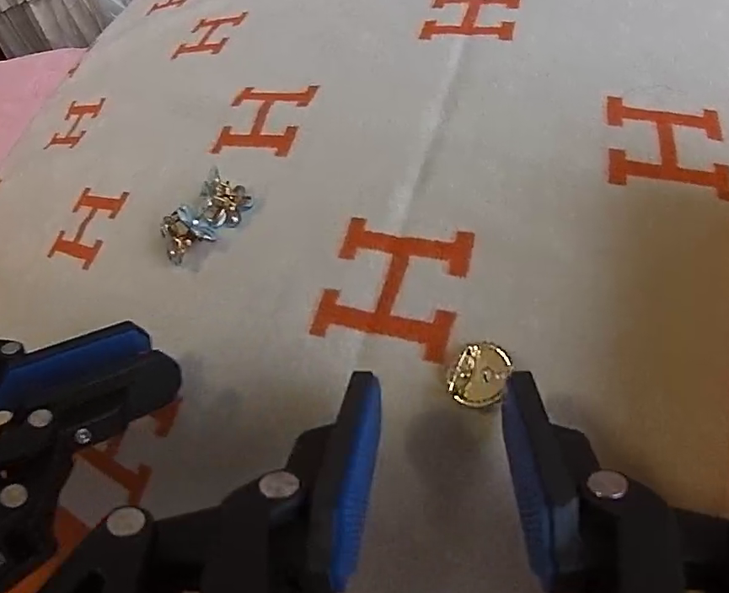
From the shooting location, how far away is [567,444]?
0.304ft

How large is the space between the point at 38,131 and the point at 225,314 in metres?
0.28

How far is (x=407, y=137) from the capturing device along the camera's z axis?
0.19m

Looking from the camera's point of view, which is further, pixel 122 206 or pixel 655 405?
pixel 122 206

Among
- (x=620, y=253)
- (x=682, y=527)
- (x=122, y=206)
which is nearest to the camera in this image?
(x=682, y=527)

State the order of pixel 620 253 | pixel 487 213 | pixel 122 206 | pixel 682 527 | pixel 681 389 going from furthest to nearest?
pixel 122 206 → pixel 487 213 → pixel 620 253 → pixel 681 389 → pixel 682 527

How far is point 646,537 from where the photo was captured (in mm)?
63

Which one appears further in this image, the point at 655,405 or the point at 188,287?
the point at 188,287

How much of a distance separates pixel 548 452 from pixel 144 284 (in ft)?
0.56

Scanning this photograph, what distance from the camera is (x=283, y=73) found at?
0.24 meters

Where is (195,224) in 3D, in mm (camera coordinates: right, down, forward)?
(-66, -27, 192)

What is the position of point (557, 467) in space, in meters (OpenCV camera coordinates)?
(0.033, 0.031, 0.083)

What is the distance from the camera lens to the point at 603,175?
0.16 metres

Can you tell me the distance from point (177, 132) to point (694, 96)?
0.24 meters

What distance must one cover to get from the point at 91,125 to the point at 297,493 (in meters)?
0.30

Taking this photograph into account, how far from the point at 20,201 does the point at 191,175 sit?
0.16 metres

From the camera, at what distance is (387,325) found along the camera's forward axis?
0.518 ft

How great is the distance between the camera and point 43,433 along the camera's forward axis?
10.9 cm

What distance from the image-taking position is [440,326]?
5.99 inches

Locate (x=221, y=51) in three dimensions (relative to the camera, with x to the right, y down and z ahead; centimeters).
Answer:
(-8.9, -14.1, 27.3)

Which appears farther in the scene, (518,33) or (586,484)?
(518,33)

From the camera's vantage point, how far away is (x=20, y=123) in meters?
0.65
